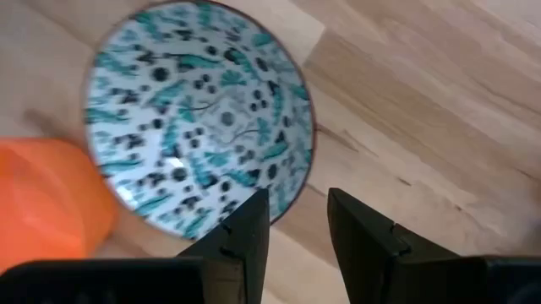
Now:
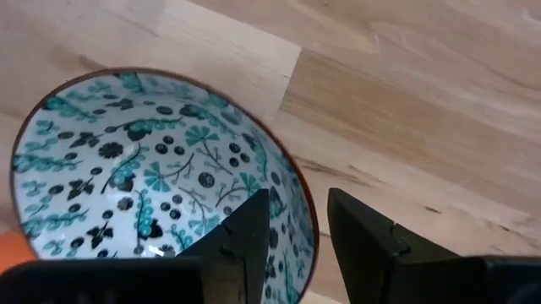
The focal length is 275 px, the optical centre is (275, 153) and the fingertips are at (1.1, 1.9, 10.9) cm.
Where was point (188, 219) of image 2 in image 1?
[204, 149]
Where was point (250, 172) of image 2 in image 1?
[265, 117]
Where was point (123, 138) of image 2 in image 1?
[173, 66]
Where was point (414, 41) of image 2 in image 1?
[415, 41]
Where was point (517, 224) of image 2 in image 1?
[468, 205]
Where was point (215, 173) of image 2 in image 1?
[236, 114]
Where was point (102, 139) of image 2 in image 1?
[158, 62]
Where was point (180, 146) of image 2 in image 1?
[214, 86]
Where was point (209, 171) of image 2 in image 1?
[231, 112]
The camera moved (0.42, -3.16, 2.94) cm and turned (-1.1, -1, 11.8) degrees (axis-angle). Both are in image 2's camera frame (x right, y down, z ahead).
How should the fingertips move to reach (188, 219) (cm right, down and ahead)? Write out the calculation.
Same point in image 1: (204, 149)
Lens distortion: small
Without the rotation = (204, 149) rotated by (1.1, 1, -11.8) degrees = (209, 158)
Disparity in y = 158 - 219 = -61 px
Pixels from centre = 158 - 153 = 5 px
Depth = (focal length * move down - pixels from centre * move ahead) / disparity = (275 * (-3.16) - 5 * 2.94) / (-61) = (-869 - 14.7) / (-61) = -883.7 / (-61) = 14.5 cm
Right of the camera = (x - centre x) * depth / focal length = (188 - 275) * 14.5 / 275 = -4.6 cm
Down from the camera = (y - centre y) * depth / focal length = (219 - 153) * 14.5 / 275 = 3.5 cm
Offset = (right, down, depth) - fingertips = (-4.6, 3.5, 14.5) - (1.1, 1.9, 10.9) = (-5.7, 1.6, 3.6) cm
Would the fingertips close on that exact spot? no
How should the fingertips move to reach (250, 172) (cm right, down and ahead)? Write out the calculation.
Same point in image 1: (265, 117)
Lens distortion: small
Without the rotation = (265, 117) rotated by (1.1, 1, -11.8) degrees = (262, 114)
Disparity in y = 114 - 172 = -58 px
Pixels from centre = 114 - 153 = -39 px
Depth = (focal length * move down - pixels from centre * move ahead) / disparity = (275 * (-3.16) - (-39) * 2.94) / (-58) = (-869 - (-114.66)) / (-58) = -754.34 / (-58) = 13.0 cm
Right of the camera = (x - centre x) * depth / focal length = (250 - 275) * 13.0 / 275 = -1.2 cm
Down from the camera = (y - centre y) * depth / focal length = (172 - 153) * 13.0 / 275 = 0.9 cm
Offset = (right, down, depth) - fingertips = (-1.2, 0.9, 13.0) - (1.1, 1.9, 10.9) = (-2.3, -1.0, 2.1) cm
Would the fingertips close on that exact spot? no
